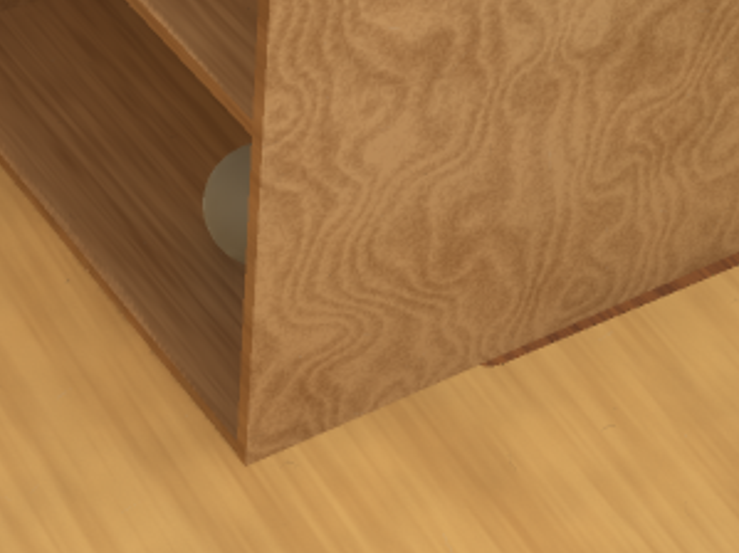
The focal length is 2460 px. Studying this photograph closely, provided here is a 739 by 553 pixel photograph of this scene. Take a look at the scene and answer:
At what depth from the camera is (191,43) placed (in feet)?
2.355

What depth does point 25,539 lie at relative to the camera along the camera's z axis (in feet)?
2.481

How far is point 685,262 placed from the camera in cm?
85.9

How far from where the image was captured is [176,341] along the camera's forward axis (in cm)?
81.5

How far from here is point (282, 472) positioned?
783mm

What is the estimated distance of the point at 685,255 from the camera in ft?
2.808

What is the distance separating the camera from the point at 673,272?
2.816ft
